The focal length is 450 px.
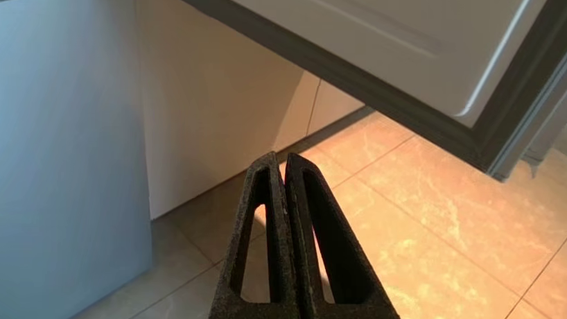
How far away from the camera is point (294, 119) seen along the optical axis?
136.9 centimetres

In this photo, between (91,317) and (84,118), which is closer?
(84,118)

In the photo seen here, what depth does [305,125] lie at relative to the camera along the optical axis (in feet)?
4.735

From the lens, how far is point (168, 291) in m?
1.120

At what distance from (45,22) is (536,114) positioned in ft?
1.907

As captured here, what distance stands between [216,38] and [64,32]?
0.372 m

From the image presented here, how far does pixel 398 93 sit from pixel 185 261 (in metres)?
0.947

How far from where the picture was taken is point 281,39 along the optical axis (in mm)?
432

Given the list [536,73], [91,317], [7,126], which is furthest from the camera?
[91,317]

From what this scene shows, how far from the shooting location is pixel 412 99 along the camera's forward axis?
37.2 centimetres

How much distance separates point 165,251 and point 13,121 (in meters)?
0.654

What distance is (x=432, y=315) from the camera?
1211mm

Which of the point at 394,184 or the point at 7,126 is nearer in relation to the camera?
the point at 7,126

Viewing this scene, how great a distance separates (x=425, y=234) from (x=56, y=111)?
1.119 metres

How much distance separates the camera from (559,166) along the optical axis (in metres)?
1.746

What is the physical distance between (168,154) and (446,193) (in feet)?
3.188

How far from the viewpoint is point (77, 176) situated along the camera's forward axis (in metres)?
0.775

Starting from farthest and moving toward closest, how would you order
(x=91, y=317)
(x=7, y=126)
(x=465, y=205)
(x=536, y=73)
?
(x=465, y=205), (x=91, y=317), (x=7, y=126), (x=536, y=73)

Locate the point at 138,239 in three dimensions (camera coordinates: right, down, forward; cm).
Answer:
(-33.9, 18.6, 101.6)

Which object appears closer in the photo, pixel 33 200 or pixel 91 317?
pixel 33 200

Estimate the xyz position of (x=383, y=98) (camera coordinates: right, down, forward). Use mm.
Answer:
(83, -51, 389)

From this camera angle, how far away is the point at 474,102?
33.8cm

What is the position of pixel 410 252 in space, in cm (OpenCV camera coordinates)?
(37.0, 27.4, 135.1)
